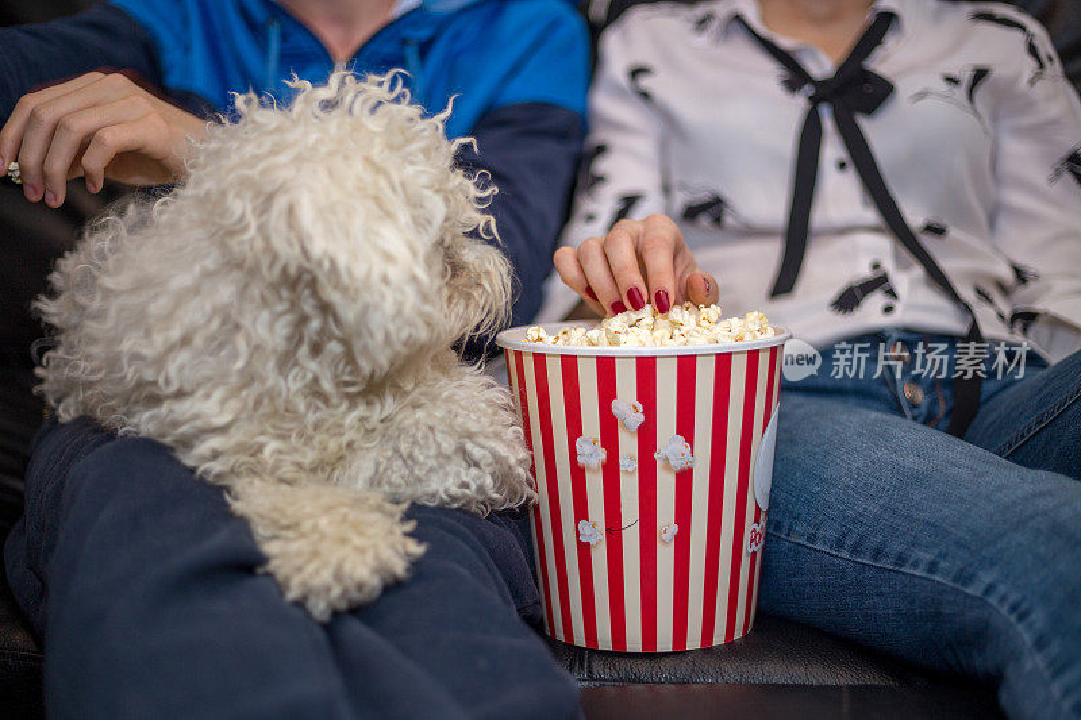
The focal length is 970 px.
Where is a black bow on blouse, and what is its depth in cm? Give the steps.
Pixel: (847, 106)
Endpoints: (742, 20), (957, 434)
Size in pixels = sqrt((957 - 742)^2 + (434 - 20)^2) = 466 px
True size: about 44.1 cm
Depth = focal length * true size / size in pixels = 970 * 44.1 / 466 = 91.8 cm
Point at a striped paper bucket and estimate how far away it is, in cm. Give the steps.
Pixel: (647, 485)
Endpoints: (642, 347), (656, 650)
Size in pixels = sqrt((656 - 642)^2 + (650 - 347)^2) = 303 px
True size: about 20.4 cm
Depth = focal length * true size / size in pixels = 970 * 20.4 / 303 = 65.3 cm
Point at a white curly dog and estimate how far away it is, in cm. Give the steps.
Pixel: (306, 331)
Endpoints: (237, 100), (391, 582)
Size in pixels = sqrt((391 - 237)^2 + (582 - 100)^2) = 506 px
True size: about 31.4 cm
Depth = focal length * true size / size in pixels = 970 * 31.4 / 506 = 60.2 cm
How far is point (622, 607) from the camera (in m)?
0.667
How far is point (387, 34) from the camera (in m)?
0.936
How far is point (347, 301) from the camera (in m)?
0.549
